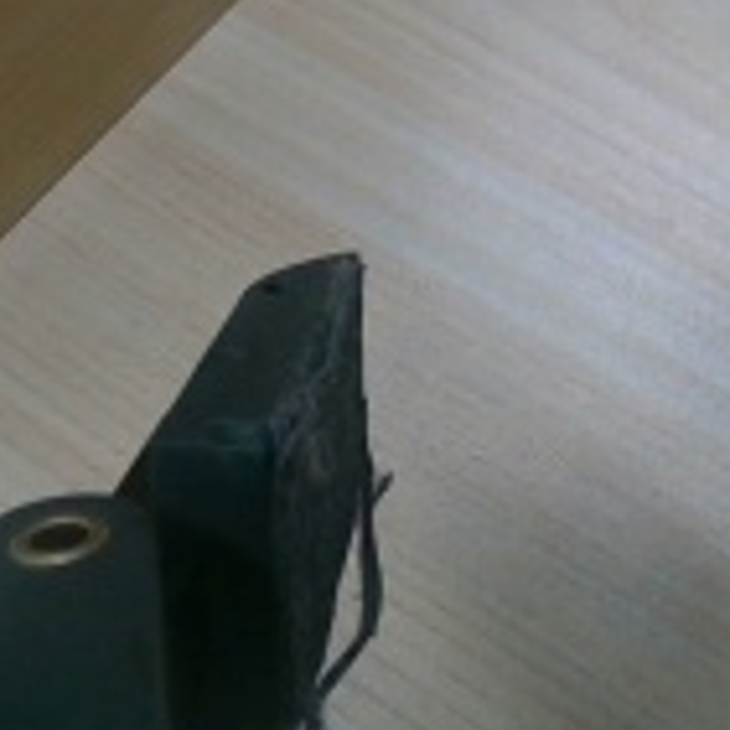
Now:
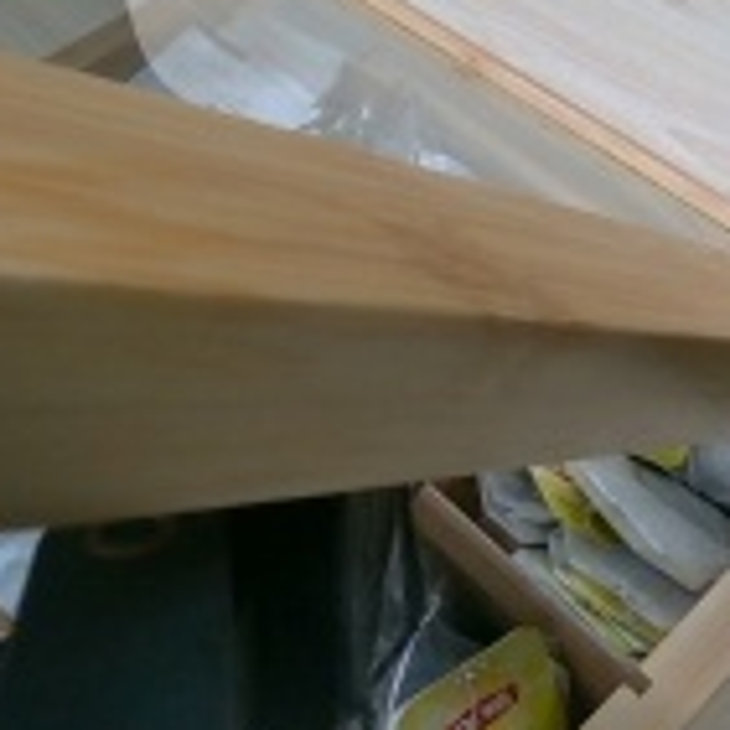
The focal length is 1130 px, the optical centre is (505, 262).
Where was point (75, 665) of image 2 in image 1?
on the gripper
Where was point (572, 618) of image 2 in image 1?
out of view
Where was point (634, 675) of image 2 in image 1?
out of view
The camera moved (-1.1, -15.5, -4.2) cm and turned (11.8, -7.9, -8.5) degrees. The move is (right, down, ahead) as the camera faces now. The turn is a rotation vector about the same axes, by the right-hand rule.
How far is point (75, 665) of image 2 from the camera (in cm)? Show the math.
Same point in image 1: it moves with the camera, so can't triangulate
Depth: about 5.7 cm
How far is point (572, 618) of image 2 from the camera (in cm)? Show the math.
Same point in image 1: out of view, so can't triangulate
Depth: about 18.9 cm
